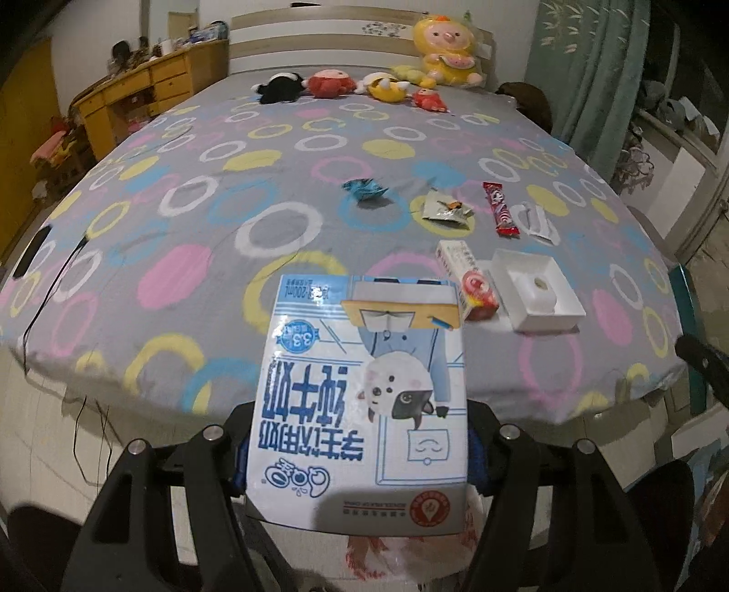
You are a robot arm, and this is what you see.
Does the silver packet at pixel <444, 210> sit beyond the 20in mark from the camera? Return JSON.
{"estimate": false}

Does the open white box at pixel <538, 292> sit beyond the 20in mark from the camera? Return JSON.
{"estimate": false}

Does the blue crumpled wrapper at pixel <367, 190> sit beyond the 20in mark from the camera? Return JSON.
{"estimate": false}

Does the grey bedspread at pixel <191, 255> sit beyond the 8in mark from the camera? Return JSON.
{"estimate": true}

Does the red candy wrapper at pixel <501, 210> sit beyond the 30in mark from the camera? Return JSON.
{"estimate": false}

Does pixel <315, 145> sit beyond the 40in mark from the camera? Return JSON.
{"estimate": false}

